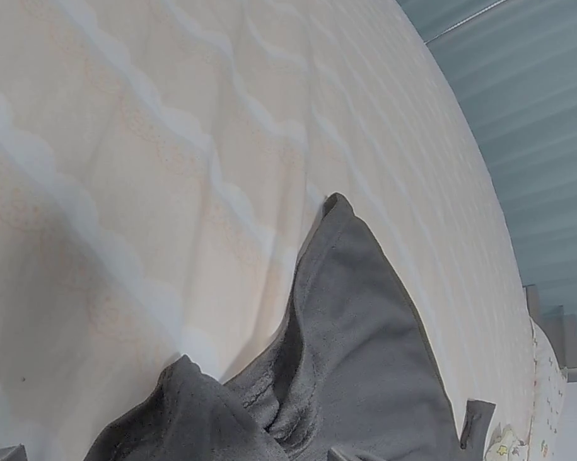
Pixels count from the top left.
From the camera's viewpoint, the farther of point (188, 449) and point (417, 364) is point (417, 364).
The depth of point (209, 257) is 0.156 metres.
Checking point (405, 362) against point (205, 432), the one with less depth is point (205, 432).
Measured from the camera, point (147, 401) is 0.110 metres away.
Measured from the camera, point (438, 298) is 0.387 metres away.
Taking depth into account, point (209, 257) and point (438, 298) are 0.322 metres apart.
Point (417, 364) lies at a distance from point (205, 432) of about 0.246 metres.
